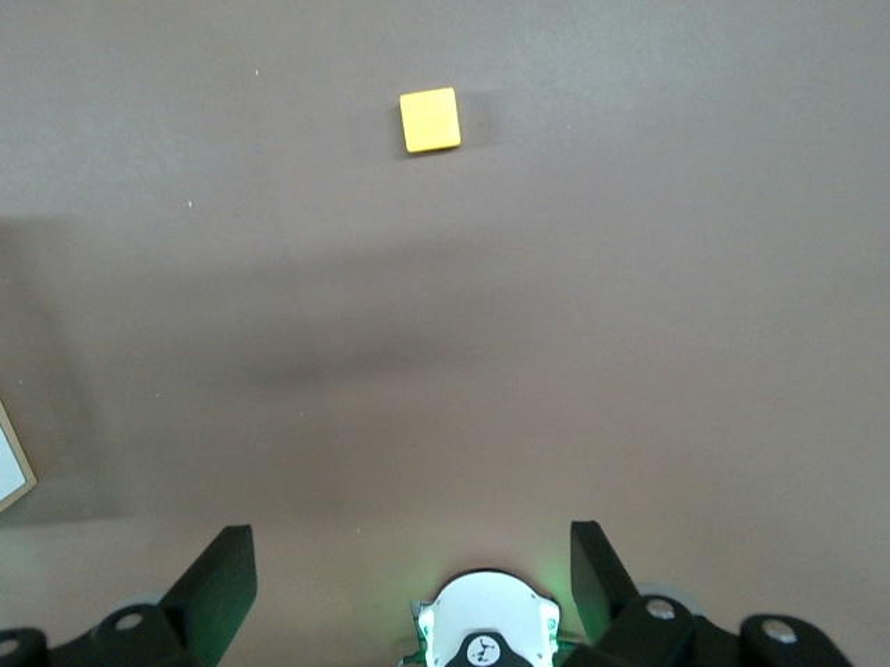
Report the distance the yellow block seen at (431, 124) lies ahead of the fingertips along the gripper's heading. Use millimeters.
Still 354 mm.
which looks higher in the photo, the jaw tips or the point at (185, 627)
The jaw tips are higher in the photo.
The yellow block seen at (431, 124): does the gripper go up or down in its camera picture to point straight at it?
Move the hand up.
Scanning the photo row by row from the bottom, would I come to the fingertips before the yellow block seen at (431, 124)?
Yes.
